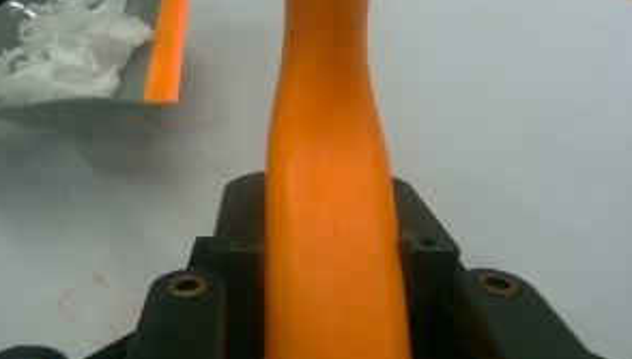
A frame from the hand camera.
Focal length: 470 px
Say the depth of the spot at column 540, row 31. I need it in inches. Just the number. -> 13.5
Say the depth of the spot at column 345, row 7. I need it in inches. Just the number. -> 3.6
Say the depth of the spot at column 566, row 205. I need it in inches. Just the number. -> 9.5
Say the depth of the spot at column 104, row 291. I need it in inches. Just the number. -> 9.2
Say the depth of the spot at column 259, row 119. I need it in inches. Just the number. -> 12.4
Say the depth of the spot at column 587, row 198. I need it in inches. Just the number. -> 9.5
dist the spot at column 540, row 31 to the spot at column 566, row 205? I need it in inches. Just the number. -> 6.2
